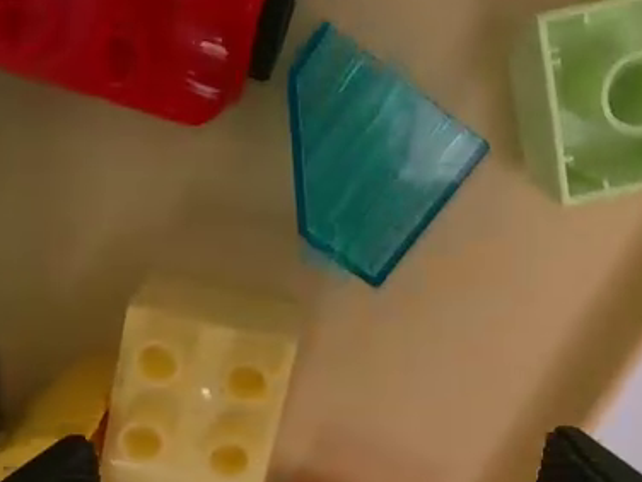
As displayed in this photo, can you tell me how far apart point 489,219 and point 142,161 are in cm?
7.1

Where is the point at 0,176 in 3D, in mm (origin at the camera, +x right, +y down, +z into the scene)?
(-65, -13, 135)

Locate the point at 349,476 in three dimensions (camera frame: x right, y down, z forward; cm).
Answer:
(0.6, 5.4, 15.4)

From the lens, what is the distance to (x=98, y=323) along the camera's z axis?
0.470ft

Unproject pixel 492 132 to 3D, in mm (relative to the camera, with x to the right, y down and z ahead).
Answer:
(34, -22, 133)

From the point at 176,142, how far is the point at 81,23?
1.35 inches

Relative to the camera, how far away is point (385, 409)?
5.86 inches

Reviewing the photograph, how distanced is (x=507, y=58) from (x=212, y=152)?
6.1 centimetres

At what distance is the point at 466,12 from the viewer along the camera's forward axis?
0.127 m

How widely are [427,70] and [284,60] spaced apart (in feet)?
0.092

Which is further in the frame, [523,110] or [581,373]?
[581,373]

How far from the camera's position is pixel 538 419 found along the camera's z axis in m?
0.150

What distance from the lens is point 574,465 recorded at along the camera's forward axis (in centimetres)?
8.3

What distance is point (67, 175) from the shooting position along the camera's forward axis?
13.5 cm

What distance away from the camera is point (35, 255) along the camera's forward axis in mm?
139

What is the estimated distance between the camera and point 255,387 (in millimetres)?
126

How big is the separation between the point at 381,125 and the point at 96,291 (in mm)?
74

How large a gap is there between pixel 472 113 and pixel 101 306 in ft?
0.285

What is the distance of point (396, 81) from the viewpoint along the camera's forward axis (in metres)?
0.103

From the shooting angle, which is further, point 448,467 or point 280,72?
point 448,467

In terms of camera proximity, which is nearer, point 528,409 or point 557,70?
point 557,70
